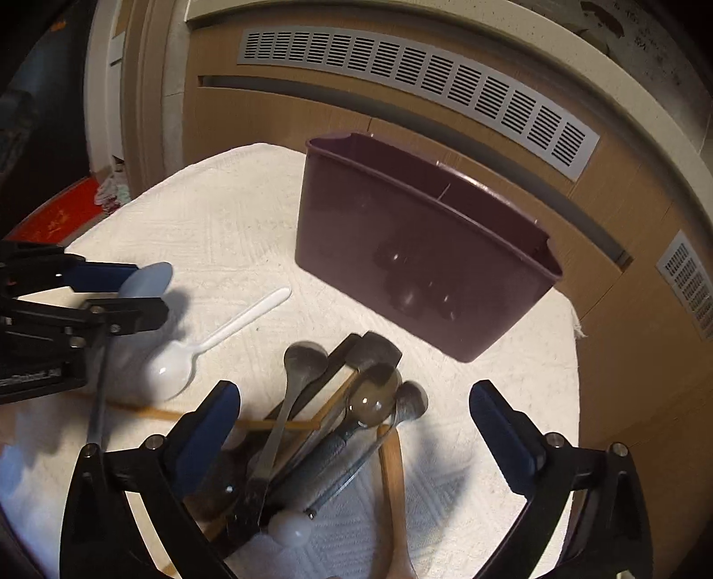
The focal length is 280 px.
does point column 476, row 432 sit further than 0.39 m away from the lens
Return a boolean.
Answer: False
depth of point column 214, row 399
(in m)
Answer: Roughly 0.087 m.
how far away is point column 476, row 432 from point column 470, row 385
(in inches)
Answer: Roughly 1.5 in.
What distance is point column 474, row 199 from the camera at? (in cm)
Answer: Roughly 19.1 cm.
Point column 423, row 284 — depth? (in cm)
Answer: Roughly 17.6 cm.
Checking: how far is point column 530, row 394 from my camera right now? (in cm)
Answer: Roughly 19.7 cm.
